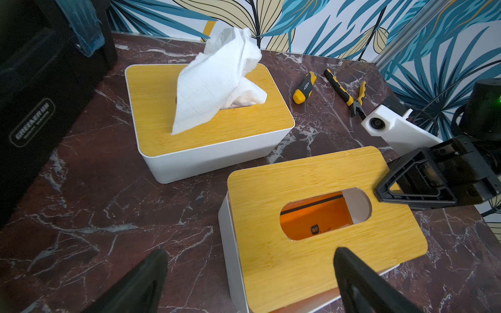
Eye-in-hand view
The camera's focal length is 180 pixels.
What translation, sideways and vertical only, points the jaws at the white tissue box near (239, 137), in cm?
Left by 1.4 cm; up by 0.5 cm.
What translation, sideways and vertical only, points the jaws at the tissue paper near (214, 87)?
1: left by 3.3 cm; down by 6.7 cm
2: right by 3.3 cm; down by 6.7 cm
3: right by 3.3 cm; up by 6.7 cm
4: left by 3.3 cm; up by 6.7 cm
4
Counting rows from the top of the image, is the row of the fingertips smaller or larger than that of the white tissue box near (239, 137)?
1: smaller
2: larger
2
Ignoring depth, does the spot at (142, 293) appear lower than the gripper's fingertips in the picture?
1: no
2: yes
2
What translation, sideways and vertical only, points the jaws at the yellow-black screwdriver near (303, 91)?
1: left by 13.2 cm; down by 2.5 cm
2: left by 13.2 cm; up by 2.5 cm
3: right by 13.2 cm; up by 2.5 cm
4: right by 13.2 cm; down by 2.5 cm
3
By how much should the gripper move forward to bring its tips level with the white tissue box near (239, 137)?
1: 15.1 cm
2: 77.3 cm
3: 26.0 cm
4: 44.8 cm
1
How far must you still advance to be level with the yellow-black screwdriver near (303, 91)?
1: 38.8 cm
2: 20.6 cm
1
